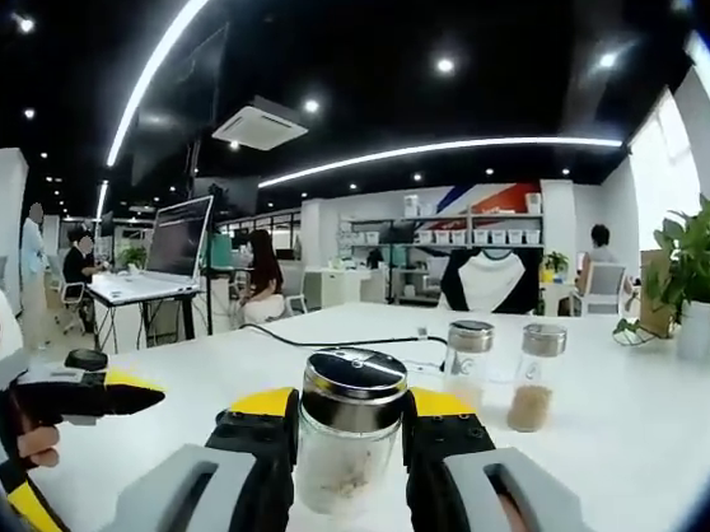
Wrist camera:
Which is the more faraway one, the spot at [416, 251] or the spot at [262, 274]? Reply in plain English.
Answer:
The spot at [416, 251] is the more distant one.
Which is the more faraway one, the spot at [326, 218] or the spot at [476, 223]? Reply in plain English.
Answer:
The spot at [326, 218] is the more distant one.
Which is the more faraway one, the spot at [248, 446] or the spot at [465, 194]? Reply in plain English.
Answer:
The spot at [465, 194] is the more distant one.
Determine whether the spot at [345, 152] is located at a distance greater than 20 ft from the camera. (yes/no)
Answer:
no
I want to know how far the spot at [262, 274] is from the spot at [476, 223]. Reply in plain English.
Answer:
Roughly 13 ft in a straight line.
Quick check: how far is the spot at [326, 218] from the spot at [416, 251]? Reply in plain English.
Answer:
Approximately 7 ft.
How distant is the spot at [248, 446] from the spot at [465, 194]? Reply in plain English.
Answer:
19 ft
